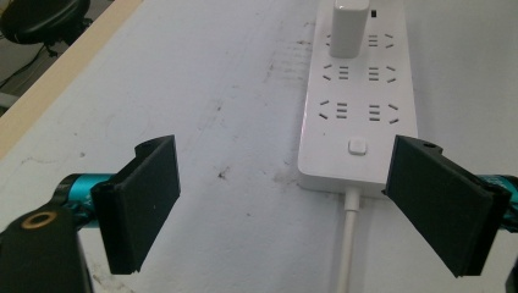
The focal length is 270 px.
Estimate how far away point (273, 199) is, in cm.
21.9
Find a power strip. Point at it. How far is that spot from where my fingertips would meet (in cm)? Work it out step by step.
Where the fingertips would meet: at (281, 164), depth ≈ 11.4 cm
Power strip: at (361, 109), depth ≈ 21.5 cm
Forward = object depth − fingertip depth = 21.5 − 11.4 = 10.1 cm
Right of the fingertips ≈ 7.3 cm
Down from the fingertips ≈ -3.8 cm
Total distance = √(forward² + right² + down²) = √(10.1² + 7.3² + (-3.8)²) = 13.0 cm
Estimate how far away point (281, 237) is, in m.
0.203
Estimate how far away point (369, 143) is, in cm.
19.9
